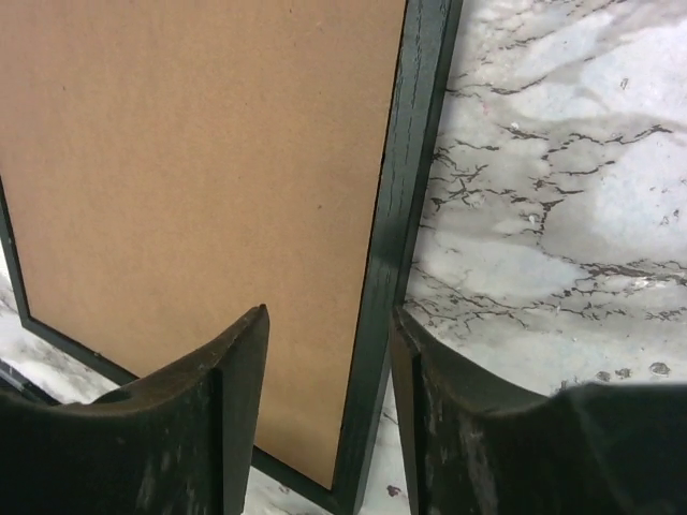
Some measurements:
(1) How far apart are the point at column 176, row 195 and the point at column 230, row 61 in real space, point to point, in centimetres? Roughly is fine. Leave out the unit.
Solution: 9
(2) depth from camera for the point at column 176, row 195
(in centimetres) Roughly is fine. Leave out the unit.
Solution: 24
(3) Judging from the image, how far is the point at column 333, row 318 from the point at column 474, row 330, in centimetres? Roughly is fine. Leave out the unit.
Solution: 7
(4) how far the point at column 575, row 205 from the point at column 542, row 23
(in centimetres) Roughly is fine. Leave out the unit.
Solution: 6
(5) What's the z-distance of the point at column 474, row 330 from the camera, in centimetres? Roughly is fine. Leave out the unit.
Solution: 18
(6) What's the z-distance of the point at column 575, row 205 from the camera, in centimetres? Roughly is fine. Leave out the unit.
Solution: 15
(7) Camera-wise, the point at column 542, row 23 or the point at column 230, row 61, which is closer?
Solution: point at column 542, row 23
